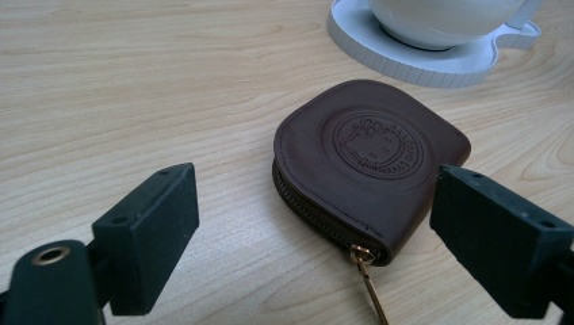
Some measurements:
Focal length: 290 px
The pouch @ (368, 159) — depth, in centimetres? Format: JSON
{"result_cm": 15.1}

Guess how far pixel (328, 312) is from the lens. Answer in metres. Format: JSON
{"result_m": 0.126}

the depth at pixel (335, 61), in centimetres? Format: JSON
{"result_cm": 25.8}

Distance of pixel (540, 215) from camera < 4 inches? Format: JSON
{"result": true}

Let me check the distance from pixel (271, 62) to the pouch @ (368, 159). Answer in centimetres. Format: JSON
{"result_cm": 13.4}

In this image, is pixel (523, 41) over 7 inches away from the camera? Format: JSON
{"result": true}

